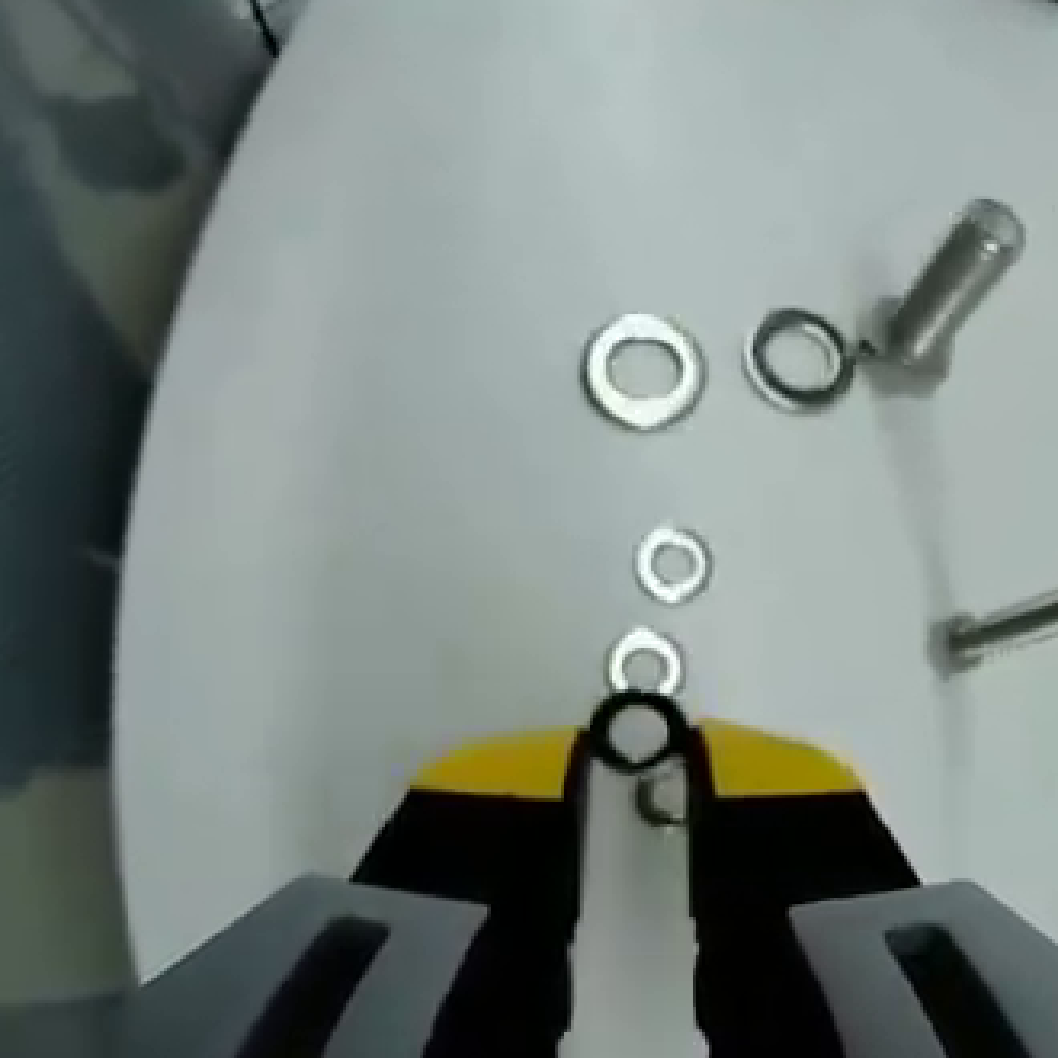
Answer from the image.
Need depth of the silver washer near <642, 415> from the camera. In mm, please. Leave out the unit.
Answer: 189
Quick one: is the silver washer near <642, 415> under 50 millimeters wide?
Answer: Yep
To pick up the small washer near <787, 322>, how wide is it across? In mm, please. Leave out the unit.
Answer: 33
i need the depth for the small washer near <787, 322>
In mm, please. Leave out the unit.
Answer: 206
